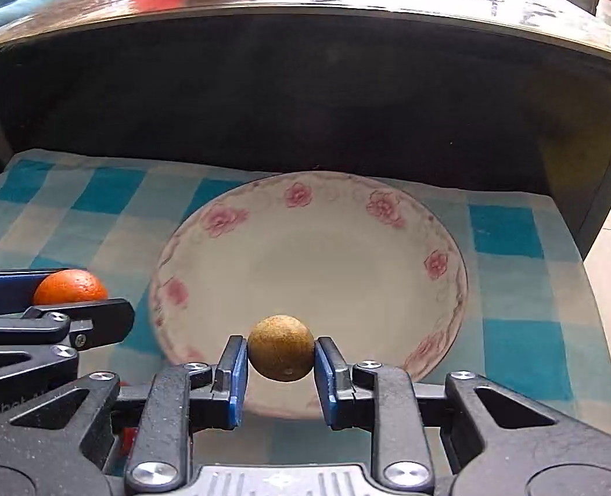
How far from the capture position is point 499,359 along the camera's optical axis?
0.230 metres

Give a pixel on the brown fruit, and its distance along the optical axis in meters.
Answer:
(281, 347), 0.132 meters

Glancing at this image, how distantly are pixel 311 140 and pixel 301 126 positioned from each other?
15 mm

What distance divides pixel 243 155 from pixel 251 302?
0.494 feet

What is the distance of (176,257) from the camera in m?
0.262

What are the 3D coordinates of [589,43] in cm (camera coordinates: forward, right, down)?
(22.7, 20.0, -14.0)

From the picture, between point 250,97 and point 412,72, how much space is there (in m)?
0.124

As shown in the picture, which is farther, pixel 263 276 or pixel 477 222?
pixel 477 222

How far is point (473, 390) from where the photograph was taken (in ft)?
0.271

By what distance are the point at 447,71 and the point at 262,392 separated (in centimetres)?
23.9

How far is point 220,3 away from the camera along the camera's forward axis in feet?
0.879

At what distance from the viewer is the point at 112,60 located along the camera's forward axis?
303 mm

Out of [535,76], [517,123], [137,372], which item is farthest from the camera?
[517,123]

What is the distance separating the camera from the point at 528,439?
0.197 ft

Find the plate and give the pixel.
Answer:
[447,257]

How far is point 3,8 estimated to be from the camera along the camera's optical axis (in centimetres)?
40.3

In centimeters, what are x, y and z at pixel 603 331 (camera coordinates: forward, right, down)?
(23.3, 19.9, 5.6)

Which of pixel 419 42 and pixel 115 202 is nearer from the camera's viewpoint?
pixel 419 42

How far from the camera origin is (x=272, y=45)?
10.95 inches
